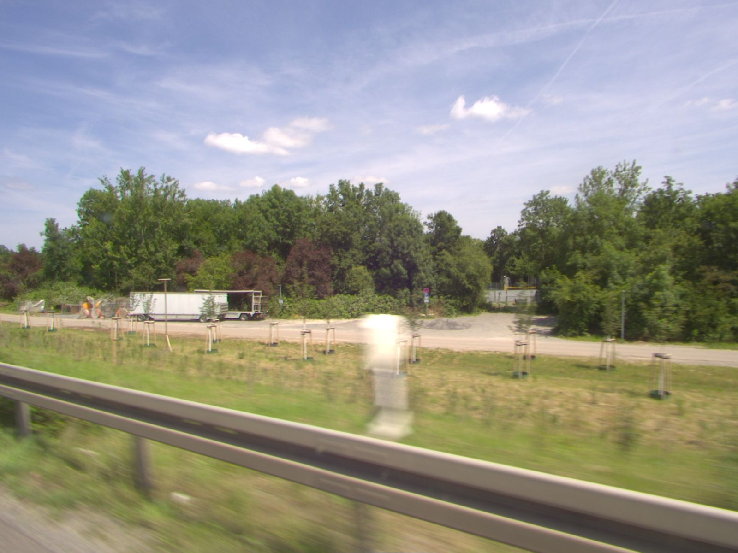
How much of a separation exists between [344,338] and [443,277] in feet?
92.9

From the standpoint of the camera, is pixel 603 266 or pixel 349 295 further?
pixel 349 295

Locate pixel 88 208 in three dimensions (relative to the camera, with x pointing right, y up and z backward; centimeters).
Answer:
(-4924, 1145, -8193)

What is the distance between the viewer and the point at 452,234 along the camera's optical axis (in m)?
63.7

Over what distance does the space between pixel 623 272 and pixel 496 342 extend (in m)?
13.5

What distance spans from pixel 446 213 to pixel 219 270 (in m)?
32.7

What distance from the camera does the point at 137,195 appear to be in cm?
6600

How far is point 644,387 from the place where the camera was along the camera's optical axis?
20518 mm

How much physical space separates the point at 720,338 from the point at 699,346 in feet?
6.99

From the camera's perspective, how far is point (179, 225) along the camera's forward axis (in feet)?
225

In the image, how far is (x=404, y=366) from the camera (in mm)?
25227

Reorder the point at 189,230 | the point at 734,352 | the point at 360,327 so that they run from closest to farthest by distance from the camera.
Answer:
the point at 734,352 < the point at 360,327 < the point at 189,230

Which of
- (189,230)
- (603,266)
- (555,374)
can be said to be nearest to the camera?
(555,374)

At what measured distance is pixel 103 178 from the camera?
7041 cm

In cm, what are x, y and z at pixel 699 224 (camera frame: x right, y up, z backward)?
(3309, 500, -4413)

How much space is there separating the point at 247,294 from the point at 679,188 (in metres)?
50.3

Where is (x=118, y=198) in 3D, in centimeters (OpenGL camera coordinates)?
(-3879, 1158, -7228)

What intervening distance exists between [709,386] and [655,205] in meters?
27.0

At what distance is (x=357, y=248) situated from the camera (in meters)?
67.4

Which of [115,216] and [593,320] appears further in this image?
[115,216]

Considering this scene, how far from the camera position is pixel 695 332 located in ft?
110

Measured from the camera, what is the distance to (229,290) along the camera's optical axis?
5560 centimetres

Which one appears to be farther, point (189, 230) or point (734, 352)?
point (189, 230)
